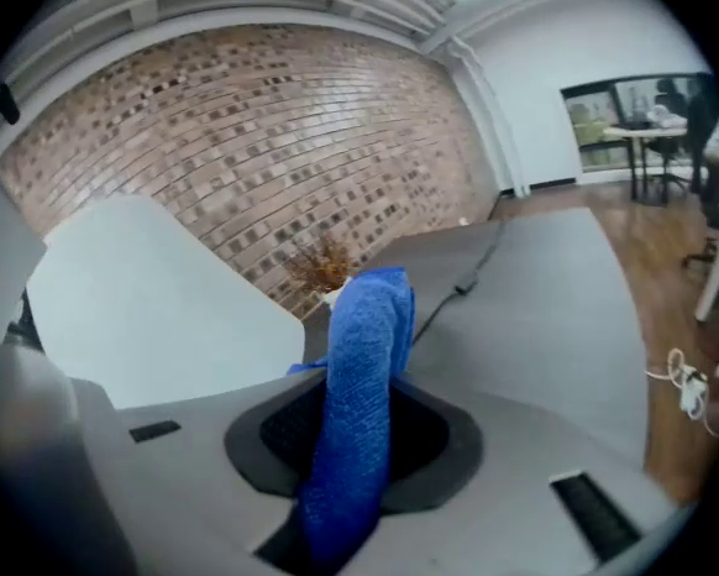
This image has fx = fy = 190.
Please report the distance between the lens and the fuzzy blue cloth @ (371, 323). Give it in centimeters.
It's about 10.1 cm away.

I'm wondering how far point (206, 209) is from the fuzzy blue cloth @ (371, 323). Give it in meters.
roughly 0.760 m

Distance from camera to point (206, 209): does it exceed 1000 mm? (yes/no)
No.

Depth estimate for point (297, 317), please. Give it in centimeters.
76.5 cm, roughly.

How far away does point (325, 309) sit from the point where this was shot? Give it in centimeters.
I'd say 64.9 cm.

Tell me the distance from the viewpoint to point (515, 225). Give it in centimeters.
I'd estimate 45.6 cm.

